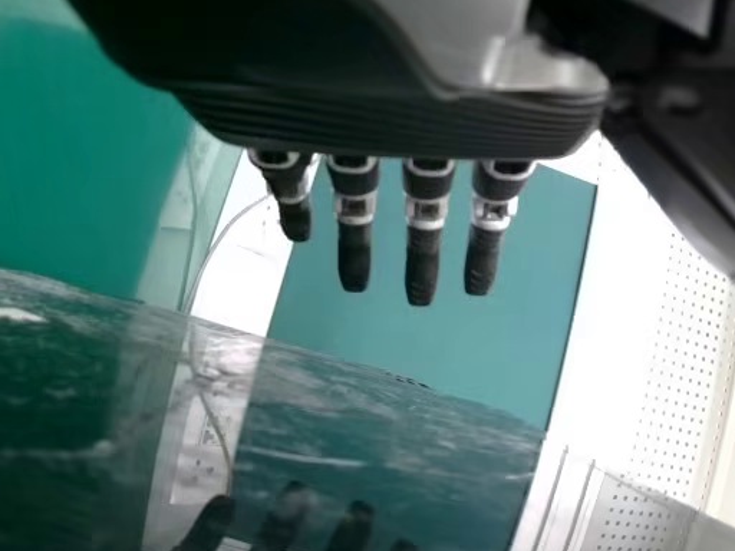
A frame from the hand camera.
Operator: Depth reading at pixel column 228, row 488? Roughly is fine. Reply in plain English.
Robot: Measured from the camera, pixel column 228, row 488 is 9 centimetres away.
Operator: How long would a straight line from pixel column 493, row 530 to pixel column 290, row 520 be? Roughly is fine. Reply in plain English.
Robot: The straight-line distance between pixel column 493, row 530 and pixel column 290, row 520 is 4 centimetres.
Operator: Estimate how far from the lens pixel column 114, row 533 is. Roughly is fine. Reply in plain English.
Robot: The depth at pixel column 114, row 533 is 6 centimetres.
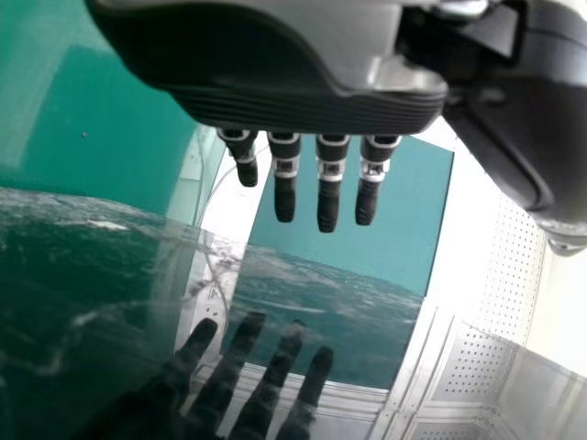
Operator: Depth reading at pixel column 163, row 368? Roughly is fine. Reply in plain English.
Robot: Measured from the camera, pixel column 163, row 368 is 6 centimetres away.
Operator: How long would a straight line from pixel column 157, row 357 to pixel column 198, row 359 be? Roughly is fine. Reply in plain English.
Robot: The straight-line distance between pixel column 157, row 357 and pixel column 198, row 359 is 1 centimetre.
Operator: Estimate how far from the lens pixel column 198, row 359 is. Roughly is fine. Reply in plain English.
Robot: The depth at pixel column 198, row 359 is 7 centimetres.
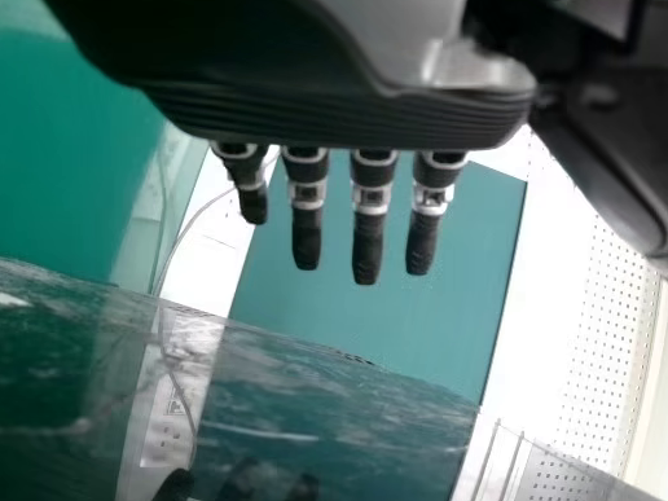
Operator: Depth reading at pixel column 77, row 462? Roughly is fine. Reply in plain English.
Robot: Measured from the camera, pixel column 77, row 462 is 7 centimetres away.
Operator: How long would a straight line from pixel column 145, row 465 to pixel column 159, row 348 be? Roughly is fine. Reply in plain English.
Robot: The straight-line distance between pixel column 145, row 465 and pixel column 159, row 348 is 10 centimetres.
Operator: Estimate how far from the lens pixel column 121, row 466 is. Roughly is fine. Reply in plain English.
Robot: The depth at pixel column 121, row 466 is 8 centimetres.
